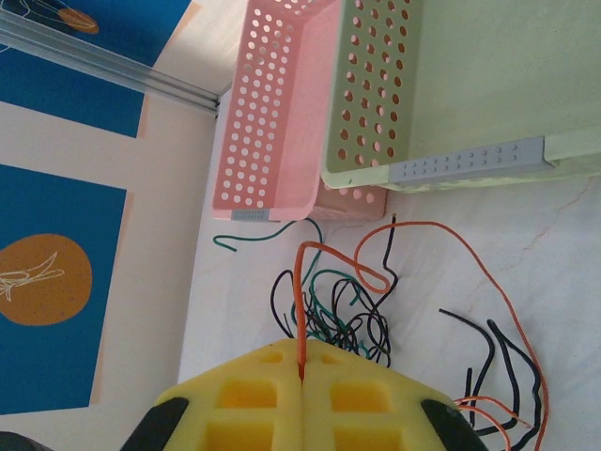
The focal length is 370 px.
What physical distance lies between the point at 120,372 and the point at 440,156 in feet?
2.419

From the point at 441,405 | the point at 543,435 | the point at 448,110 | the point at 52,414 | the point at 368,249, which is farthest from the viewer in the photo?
the point at 52,414

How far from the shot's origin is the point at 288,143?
0.471m

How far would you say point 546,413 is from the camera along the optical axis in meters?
0.194

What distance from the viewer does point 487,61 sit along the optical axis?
0.835ft

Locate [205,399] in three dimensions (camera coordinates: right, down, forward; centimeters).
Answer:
(-1.6, 3.0, 6.4)

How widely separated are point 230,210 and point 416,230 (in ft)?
0.625

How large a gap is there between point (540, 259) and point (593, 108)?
86mm

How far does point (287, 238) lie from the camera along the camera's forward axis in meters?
0.439

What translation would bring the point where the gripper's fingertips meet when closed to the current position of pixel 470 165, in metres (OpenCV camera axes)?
(0.076, -0.060, 0.071)

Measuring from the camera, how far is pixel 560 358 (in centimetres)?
19.4

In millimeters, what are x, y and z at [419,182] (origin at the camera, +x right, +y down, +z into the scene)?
(65, -23, 199)

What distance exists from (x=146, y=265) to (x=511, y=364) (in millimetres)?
683

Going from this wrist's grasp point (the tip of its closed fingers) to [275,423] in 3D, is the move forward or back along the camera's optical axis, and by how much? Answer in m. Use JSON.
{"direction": "back", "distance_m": 0.036}

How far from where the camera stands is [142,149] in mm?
751

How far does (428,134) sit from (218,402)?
0.885 ft

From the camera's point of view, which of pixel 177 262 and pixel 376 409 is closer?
pixel 376 409

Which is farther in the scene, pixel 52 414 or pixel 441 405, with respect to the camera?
pixel 52 414

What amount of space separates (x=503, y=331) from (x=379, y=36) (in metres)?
0.230

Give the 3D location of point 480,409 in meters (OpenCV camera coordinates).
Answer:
(0.108, 0.109, 0.217)

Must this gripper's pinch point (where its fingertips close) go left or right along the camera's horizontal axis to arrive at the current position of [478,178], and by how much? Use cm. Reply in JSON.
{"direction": "right", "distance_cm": 8.4}

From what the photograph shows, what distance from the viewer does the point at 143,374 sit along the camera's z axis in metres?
0.727

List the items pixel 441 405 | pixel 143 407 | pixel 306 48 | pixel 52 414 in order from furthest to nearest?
pixel 143 407 → pixel 52 414 → pixel 306 48 → pixel 441 405

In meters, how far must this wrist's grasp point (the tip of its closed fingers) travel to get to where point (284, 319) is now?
0.331

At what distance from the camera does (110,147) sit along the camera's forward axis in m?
0.717

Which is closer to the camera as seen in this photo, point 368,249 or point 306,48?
point 368,249

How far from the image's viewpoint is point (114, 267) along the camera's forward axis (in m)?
0.708
